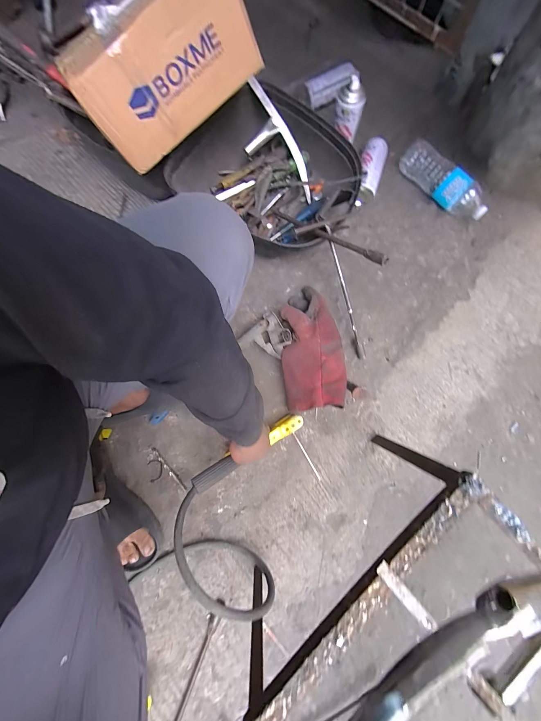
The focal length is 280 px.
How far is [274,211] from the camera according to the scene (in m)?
0.70

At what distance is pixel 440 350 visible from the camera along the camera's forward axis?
0.66m

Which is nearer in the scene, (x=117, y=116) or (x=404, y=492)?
(x=117, y=116)

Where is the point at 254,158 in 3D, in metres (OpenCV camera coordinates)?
(-0.043, -0.533, 0.739)

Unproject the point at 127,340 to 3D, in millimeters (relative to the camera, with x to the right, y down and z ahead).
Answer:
(-101, -14, 198)

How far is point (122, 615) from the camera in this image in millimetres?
321

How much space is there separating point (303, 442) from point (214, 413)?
34.1cm

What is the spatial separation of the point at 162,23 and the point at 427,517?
80.7 centimetres

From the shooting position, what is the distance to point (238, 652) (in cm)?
53.4

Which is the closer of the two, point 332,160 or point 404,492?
point 404,492

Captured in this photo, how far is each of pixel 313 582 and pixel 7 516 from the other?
566 mm

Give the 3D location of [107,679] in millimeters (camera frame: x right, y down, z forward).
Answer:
(-157, 307, 269)

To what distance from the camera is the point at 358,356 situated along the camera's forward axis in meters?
0.67

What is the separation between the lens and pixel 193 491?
49.8 centimetres

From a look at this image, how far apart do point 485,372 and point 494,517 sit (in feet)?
1.41

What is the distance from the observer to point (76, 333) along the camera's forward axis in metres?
0.17

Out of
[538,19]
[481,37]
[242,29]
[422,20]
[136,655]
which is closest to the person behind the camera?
[136,655]

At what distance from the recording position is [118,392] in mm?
395

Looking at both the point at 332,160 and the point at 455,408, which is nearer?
the point at 455,408

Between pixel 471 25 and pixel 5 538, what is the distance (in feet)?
4.16

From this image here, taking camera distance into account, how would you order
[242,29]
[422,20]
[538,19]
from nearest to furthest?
[242,29], [538,19], [422,20]

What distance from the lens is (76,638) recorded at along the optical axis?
27.4cm

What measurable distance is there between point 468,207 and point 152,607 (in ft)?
3.86
